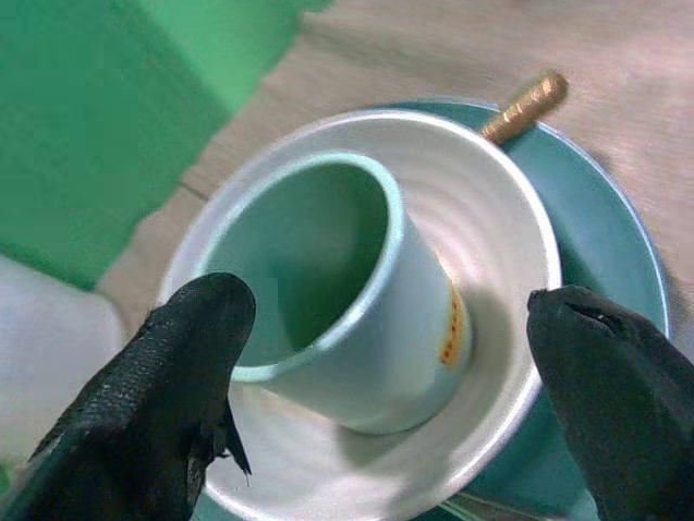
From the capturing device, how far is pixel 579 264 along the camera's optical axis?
0.178 m

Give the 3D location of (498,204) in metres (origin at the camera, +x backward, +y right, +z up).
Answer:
(-0.163, 0.056, 0.021)

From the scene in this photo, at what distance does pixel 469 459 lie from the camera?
0.129m

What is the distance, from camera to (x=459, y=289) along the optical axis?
0.607 feet

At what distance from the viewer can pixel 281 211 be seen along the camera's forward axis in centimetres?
16.9

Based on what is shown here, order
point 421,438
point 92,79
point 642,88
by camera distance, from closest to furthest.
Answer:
point 421,438, point 642,88, point 92,79

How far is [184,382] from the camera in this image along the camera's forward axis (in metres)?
0.069

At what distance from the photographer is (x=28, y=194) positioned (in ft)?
0.910

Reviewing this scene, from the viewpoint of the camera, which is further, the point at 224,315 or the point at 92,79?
the point at 92,79

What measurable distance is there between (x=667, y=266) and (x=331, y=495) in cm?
16.3

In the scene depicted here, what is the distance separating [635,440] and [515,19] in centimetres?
28.9

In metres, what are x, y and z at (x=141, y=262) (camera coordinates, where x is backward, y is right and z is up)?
(-0.335, -0.156, -0.001)

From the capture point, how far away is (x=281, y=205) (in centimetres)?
16.7

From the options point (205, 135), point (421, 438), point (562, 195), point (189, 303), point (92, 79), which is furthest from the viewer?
point (205, 135)

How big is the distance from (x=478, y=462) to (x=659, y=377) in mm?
75

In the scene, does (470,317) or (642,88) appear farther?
(642,88)

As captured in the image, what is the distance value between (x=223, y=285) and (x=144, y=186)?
0.892 ft

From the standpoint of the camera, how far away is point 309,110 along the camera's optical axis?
1.076 ft

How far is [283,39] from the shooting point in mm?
350

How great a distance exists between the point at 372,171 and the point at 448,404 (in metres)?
0.092

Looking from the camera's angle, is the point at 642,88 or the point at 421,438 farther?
the point at 642,88

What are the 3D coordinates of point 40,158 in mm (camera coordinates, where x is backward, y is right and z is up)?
(-274, -190, 63)
